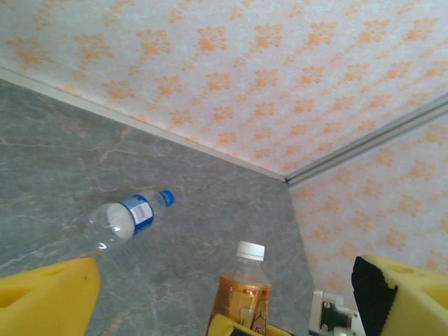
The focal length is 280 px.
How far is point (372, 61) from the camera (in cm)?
53.8
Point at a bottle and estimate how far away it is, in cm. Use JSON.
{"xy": [241, 299], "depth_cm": 27.3}
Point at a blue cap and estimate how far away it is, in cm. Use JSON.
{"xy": [166, 195], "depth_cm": 48.3}
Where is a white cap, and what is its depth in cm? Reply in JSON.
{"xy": [253, 251], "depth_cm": 29.8}
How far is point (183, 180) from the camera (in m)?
0.577
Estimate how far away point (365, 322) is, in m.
0.086
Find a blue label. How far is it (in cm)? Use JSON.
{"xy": [138, 208], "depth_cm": 40.8}
